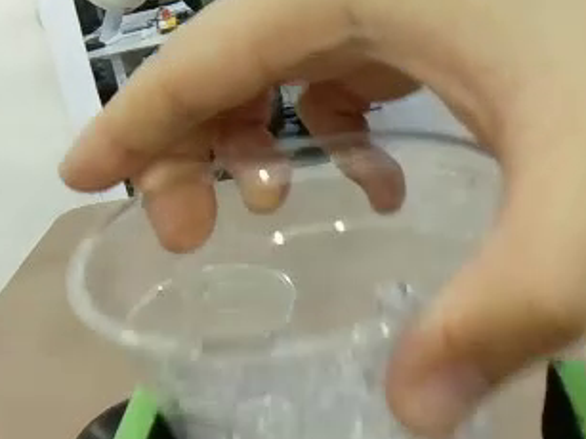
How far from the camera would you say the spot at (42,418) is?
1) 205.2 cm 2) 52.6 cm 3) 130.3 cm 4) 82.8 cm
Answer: 2
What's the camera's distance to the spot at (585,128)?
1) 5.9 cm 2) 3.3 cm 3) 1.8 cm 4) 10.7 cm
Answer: 4
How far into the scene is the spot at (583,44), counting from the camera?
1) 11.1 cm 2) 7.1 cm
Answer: 1
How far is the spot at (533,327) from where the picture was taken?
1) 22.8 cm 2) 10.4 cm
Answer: 2
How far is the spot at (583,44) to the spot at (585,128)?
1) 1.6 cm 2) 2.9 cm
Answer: 1
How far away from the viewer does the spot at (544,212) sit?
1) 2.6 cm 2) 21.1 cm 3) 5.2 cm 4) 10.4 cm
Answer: 4
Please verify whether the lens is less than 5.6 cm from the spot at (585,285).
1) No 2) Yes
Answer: 1
